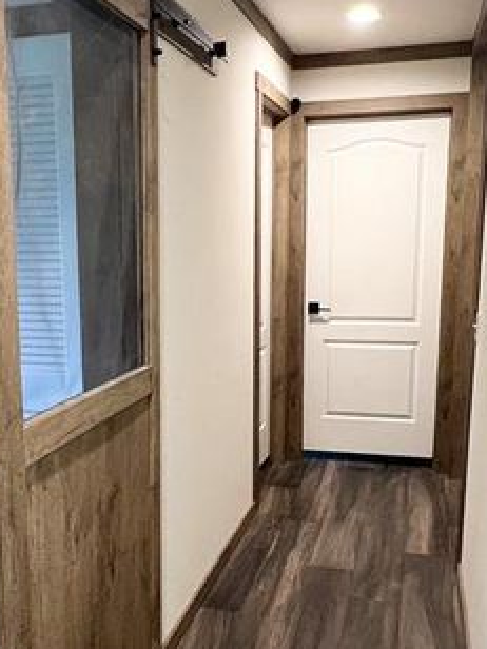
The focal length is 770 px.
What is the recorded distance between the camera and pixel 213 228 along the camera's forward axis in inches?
117

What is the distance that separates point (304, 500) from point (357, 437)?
854 millimetres

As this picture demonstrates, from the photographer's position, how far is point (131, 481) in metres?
2.05

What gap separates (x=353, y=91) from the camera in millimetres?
4560

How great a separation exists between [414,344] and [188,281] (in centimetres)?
238

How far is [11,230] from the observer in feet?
4.48

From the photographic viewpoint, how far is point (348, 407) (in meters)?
4.84

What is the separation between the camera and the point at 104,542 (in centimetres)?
188

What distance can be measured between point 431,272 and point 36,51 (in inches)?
133

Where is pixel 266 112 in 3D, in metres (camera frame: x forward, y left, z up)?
(4.28, -0.11, 1.13)

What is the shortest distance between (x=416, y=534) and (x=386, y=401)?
123cm

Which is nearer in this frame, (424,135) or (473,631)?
(473,631)

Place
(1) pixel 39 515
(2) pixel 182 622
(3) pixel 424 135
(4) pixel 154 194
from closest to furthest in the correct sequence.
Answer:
1. (1) pixel 39 515
2. (4) pixel 154 194
3. (2) pixel 182 622
4. (3) pixel 424 135

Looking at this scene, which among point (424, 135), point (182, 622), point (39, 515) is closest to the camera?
point (39, 515)

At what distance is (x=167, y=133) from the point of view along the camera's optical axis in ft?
7.87

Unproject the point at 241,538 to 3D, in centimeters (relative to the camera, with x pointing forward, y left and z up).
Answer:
(352, 1, -100)

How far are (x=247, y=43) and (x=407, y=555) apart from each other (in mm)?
2351

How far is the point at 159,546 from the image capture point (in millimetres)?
2294

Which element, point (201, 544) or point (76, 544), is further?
point (201, 544)

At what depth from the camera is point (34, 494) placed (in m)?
1.53

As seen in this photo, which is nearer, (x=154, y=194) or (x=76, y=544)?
(x=76, y=544)

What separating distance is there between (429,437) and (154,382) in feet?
9.67

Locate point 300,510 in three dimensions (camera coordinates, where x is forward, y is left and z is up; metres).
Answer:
(3.96, -0.29, -0.97)
